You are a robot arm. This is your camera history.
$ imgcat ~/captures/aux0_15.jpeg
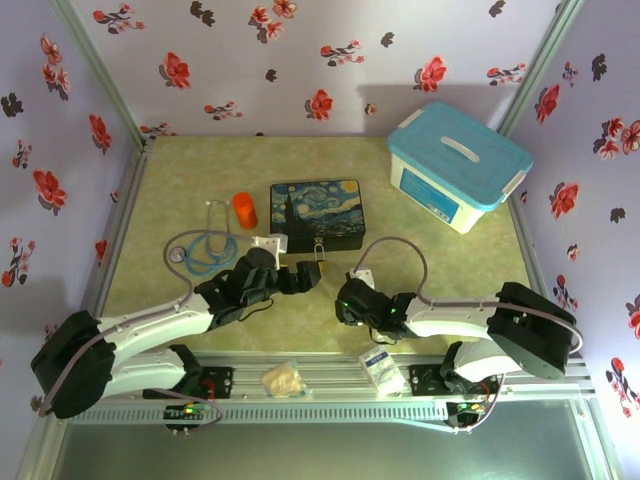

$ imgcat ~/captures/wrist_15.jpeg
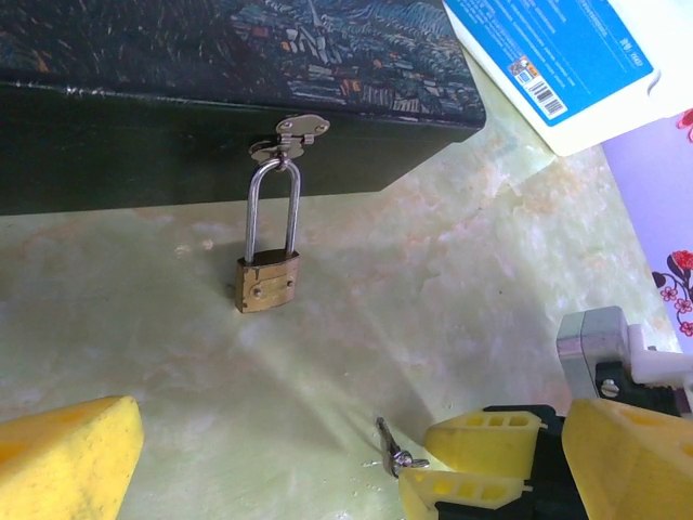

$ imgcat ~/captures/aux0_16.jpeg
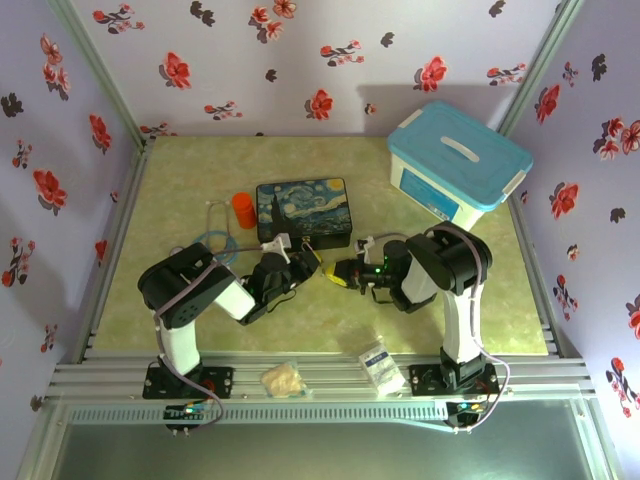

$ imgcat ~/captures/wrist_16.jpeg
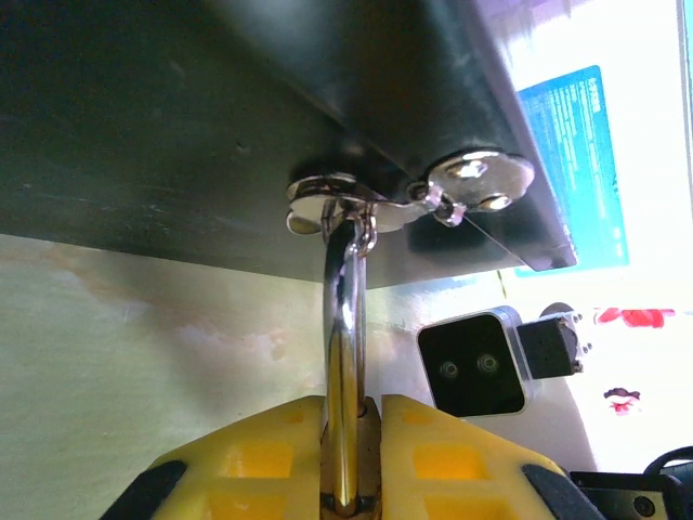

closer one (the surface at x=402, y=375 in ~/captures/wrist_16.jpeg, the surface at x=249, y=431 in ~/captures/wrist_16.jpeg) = The surface at x=249, y=431 in ~/captures/wrist_16.jpeg
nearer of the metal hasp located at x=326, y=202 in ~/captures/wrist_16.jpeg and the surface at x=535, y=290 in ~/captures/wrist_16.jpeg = The metal hasp located at x=326, y=202 in ~/captures/wrist_16.jpeg
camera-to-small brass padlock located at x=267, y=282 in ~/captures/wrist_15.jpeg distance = 19.6 cm
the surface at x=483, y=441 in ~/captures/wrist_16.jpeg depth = 7.1 cm
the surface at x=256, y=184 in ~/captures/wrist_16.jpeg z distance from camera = 6.1 cm
